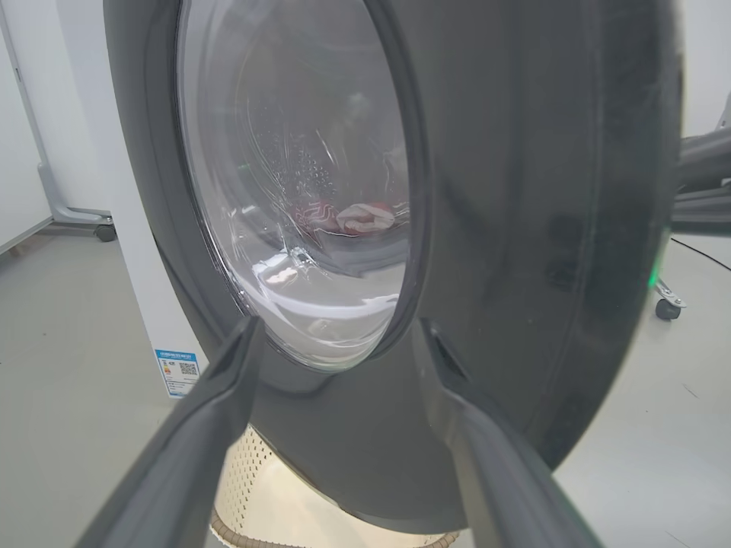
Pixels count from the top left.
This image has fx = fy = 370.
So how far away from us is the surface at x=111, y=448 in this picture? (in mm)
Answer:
547mm
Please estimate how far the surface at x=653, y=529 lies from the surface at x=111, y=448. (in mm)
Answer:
824mm
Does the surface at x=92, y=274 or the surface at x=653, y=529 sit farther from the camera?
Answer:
the surface at x=92, y=274
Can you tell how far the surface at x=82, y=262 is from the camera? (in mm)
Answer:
1016mm
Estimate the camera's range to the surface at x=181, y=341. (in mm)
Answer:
545mm
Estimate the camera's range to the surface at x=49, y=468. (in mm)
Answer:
506mm
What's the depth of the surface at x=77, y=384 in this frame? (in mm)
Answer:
647mm
